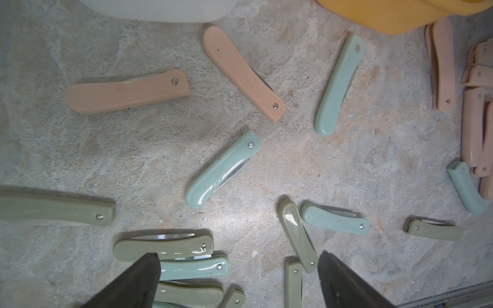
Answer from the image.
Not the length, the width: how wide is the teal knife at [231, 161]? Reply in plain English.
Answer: About 23 millimeters across.
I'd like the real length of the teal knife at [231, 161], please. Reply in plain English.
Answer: I make the teal knife at [231, 161] about 94 millimeters.
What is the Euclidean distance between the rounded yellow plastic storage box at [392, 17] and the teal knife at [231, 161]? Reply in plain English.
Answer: It's about 189 millimeters.
